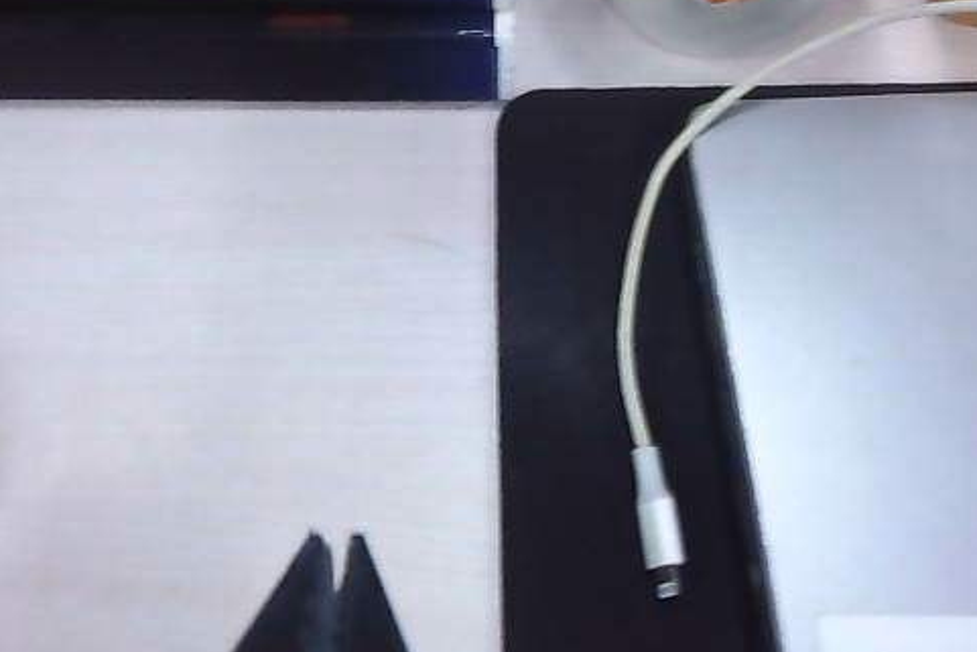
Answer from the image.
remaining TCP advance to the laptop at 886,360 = 11 centimeters
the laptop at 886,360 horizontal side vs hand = right
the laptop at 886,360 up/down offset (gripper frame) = 7 centimeters down
